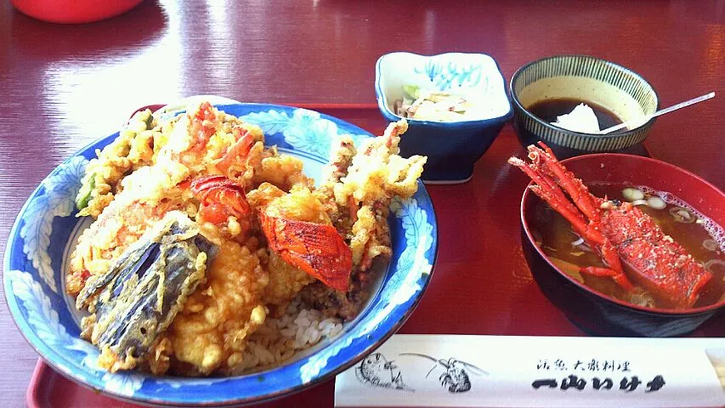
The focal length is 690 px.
Length of the dark brown ceramic bowl @ <584, 89>? Report lengths in centimeters. Format: JSON
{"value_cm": 9.5}
Teleop here, how wide is the blue and white ceramic bowl @ <439, 134> so I can set the jaws? Report lengths in centimeters. Format: JSON
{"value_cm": 7.8}
Could you figure out which of the blue and white ceramic bowl @ <439, 134> and the dark brown ceramic bowl @ <584, 89> is farther away? Format: JSON
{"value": "dark brown ceramic bowl"}
The small spoon @ <657, 113> — depth? Report lengths in centimeters. Format: JSON
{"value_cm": 40.9}
